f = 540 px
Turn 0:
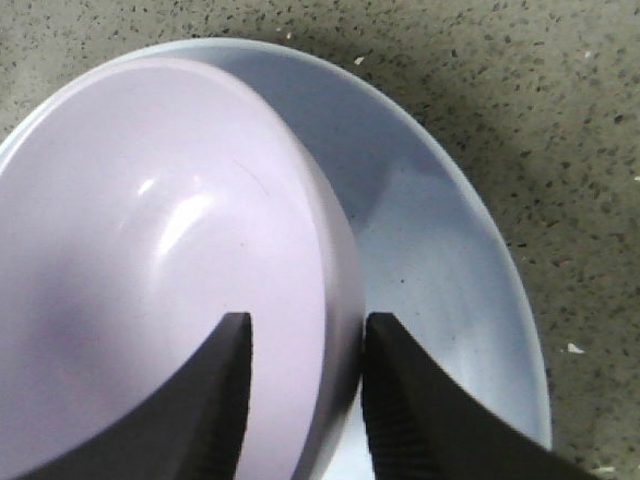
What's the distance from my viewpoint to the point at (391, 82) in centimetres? 17.3 cm from the camera.
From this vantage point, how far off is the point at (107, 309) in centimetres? Depth: 18.6 cm.
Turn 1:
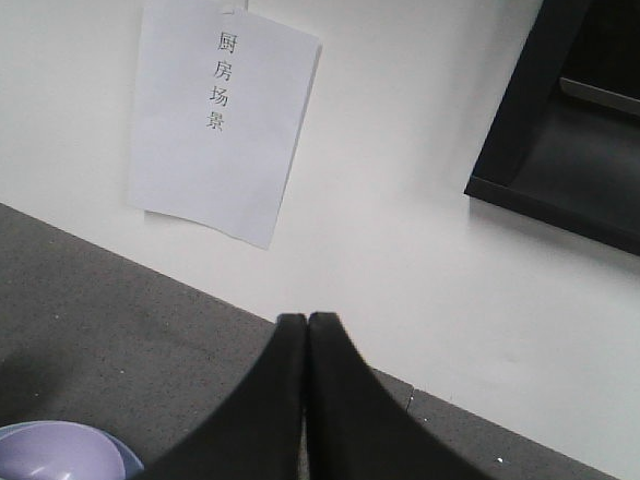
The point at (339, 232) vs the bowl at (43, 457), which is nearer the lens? The bowl at (43, 457) is in front.
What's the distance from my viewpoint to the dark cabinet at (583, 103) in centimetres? Roughly 46.5 cm from the viewpoint.
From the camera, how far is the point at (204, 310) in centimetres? The point at (204, 310) sits about 75.6 cm away.
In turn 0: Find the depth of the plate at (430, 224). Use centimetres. About 14.7 cm.
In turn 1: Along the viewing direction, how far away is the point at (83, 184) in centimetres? It's 78.2 cm away.
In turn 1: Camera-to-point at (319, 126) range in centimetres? The point at (319, 126) sits about 61.6 cm away.
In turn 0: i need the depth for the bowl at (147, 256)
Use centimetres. Roughly 18.7 cm.
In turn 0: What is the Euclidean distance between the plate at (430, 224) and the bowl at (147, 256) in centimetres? ~9.8 cm
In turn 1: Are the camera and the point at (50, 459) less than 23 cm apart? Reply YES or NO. NO
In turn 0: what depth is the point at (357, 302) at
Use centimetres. Roughly 11.5 cm from the viewpoint.
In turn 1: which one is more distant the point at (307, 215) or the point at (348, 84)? It's the point at (307, 215).
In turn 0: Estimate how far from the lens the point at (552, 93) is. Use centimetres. Estimated at 15.6 cm.
